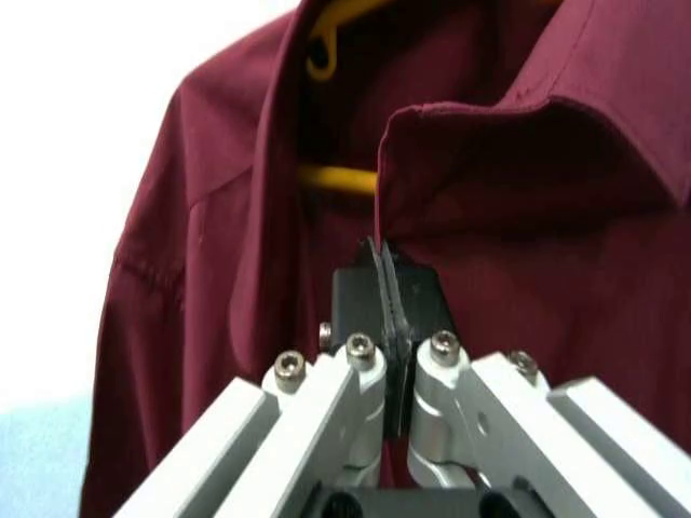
depth of the point at <51, 399> - 53 cm.
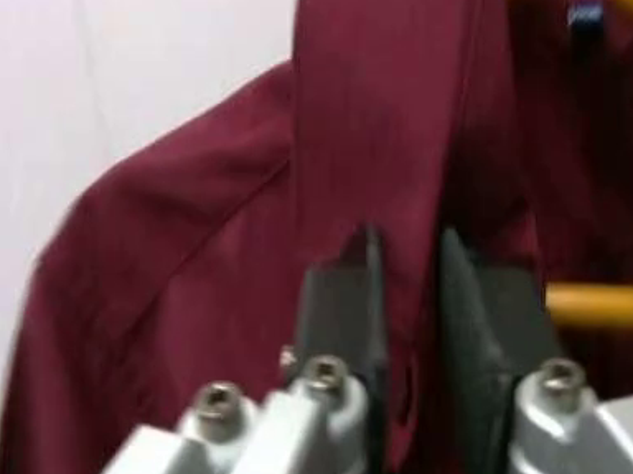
depth of the point at <94, 58> - 62 cm.
